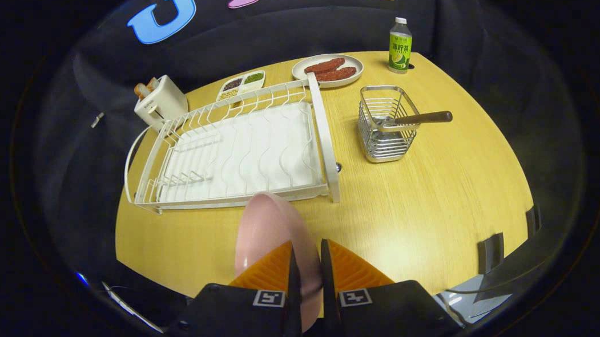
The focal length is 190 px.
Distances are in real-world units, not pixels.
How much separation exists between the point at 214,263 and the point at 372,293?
297 millimetres

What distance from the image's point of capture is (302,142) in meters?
0.346

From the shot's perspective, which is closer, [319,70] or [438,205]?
[438,205]

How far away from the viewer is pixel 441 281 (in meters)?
0.163

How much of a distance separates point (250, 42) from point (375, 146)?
2.035 ft

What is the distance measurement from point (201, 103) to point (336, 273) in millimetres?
659

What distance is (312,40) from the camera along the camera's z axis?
0.535m

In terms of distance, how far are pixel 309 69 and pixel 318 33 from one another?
0.792 feet

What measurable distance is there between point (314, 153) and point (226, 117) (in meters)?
0.279

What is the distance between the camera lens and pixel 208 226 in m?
0.302

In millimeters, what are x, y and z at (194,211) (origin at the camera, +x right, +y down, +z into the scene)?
(-212, 99, 324)

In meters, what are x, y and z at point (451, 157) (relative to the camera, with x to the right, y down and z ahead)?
(0.275, -0.022, 0.259)

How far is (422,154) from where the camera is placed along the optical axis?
27.9 cm

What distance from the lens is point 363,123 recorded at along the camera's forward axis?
28.7cm

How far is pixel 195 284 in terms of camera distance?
244 mm

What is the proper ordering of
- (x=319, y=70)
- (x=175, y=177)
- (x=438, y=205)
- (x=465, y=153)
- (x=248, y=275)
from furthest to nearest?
1. (x=319, y=70)
2. (x=175, y=177)
3. (x=465, y=153)
4. (x=438, y=205)
5. (x=248, y=275)

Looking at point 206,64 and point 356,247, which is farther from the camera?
point 206,64

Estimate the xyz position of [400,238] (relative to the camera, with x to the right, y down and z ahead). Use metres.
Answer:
(0.142, 0.115, 0.223)

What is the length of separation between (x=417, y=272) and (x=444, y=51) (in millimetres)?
982

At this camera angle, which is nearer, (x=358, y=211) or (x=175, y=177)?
(x=358, y=211)

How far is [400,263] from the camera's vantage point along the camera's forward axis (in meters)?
0.203

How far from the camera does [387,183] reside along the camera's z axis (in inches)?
10.69

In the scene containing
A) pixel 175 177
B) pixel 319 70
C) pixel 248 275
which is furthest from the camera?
pixel 319 70
